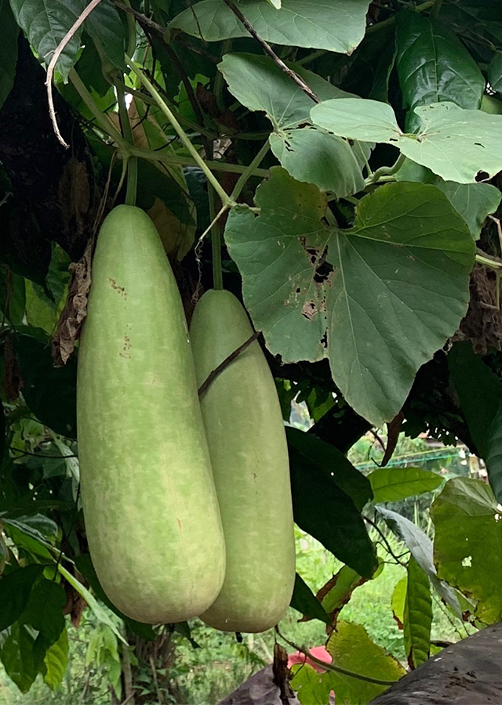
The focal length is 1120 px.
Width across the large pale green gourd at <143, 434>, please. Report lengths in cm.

About 11.4 cm, judging by the image.

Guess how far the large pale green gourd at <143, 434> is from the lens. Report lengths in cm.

102.9 cm, roughly.

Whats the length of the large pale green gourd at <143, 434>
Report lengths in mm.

389 mm end to end.

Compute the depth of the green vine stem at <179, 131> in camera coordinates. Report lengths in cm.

I'd estimate 108.8 cm.

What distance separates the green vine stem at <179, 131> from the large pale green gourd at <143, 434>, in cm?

29.9 cm

